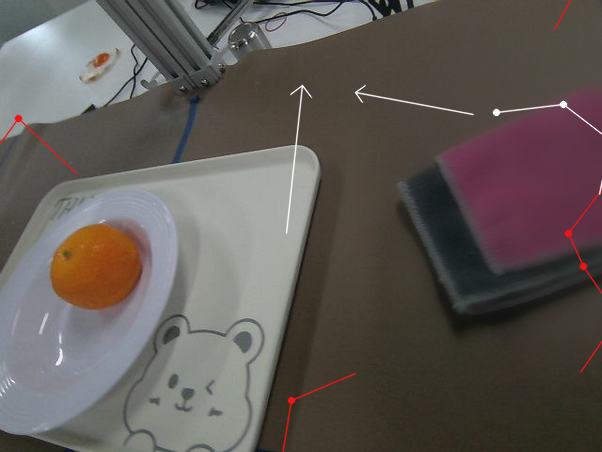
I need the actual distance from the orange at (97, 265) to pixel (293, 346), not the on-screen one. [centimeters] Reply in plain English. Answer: About 18.1 centimeters.
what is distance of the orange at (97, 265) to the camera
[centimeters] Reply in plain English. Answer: Looks like 36.1 centimeters.
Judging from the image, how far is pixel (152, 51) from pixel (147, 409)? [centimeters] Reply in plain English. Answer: That's roughly 36.6 centimeters.
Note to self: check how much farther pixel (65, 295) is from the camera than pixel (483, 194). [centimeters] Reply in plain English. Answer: Looks like 8.3 centimeters.
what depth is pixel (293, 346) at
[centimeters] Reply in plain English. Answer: Its depth is about 30.5 centimeters.
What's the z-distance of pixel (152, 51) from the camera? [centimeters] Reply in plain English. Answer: Looks like 47.8 centimeters.
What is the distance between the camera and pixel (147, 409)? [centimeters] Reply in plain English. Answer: Roughly 34.0 centimeters.
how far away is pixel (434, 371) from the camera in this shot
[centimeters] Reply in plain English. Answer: I'd say 24.8 centimeters.
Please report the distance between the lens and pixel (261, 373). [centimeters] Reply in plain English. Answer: Maybe 30.3 centimeters.
